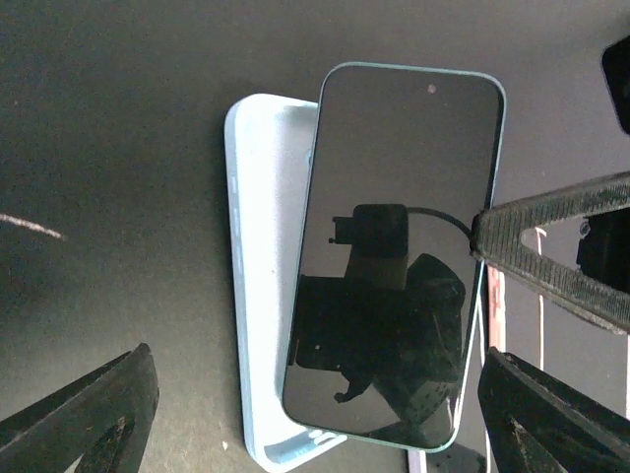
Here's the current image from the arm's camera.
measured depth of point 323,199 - 152 mm
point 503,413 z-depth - 84 mm
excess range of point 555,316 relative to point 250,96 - 237 mm
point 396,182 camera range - 147 mm
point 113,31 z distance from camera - 126 mm
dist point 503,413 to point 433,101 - 108 mm
